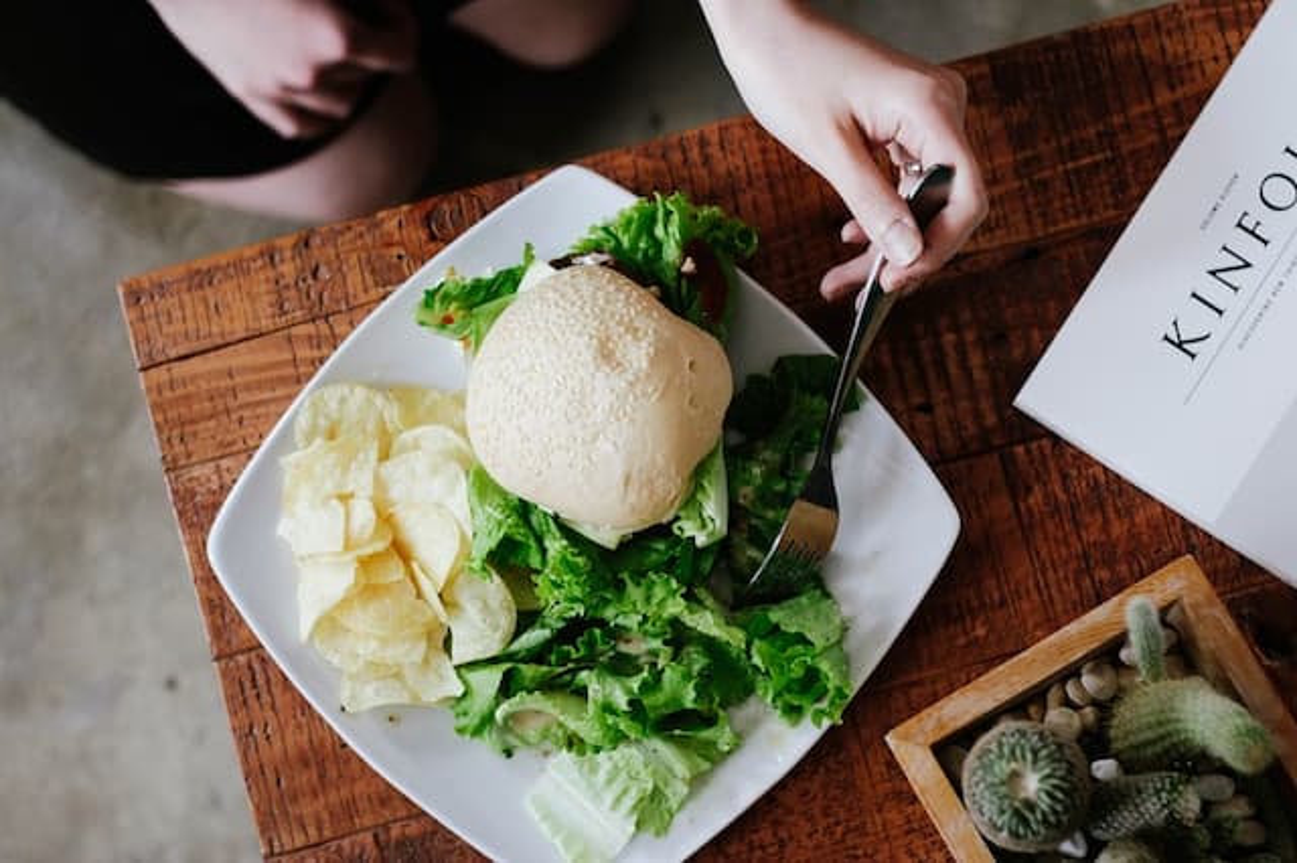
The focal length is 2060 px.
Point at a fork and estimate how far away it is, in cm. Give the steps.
Position in the image: (819, 485)
Opposite edges: (775, 598), (937, 165)
Size in the image = sqrt((937 - 775)**2 + (598 - 165)**2) = 462 px
Actual size ~ 19.0 cm
Distance = focal length * actual size / size in the image = 2060 * 19.0 / 462 = 84.7 cm
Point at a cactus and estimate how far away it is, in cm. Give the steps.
Position in the image: (1186, 728)
Opposite edges: (1113, 718), (1273, 744)
Size in the image = sqrt((1273 - 1113)**2 + (744 - 718)**2) = 162 px
Actual size ~ 6.1 cm
Distance = focal length * actual size / size in the image = 2060 * 6.1 / 162 = 77.6 cm
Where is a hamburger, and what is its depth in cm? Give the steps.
Position in the image: (596, 402)
Opposite edges: (515, 296), (679, 507)
Size in the image = sqrt((679 - 515)**2 + (507 - 296)**2) = 267 px
Actual size ~ 10.5 cm
Distance = focal length * actual size / size in the image = 2060 * 10.5 / 267 = 81.0 cm
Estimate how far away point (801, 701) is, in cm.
84.3
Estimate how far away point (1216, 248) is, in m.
0.87
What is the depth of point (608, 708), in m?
0.84
